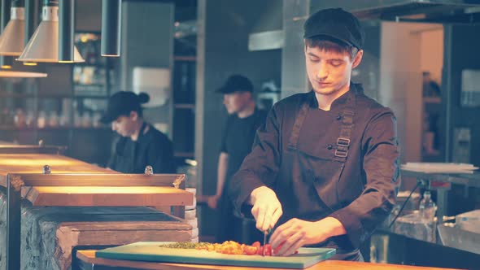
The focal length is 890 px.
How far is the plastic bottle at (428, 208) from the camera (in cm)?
484.0
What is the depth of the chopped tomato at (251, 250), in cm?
260.5
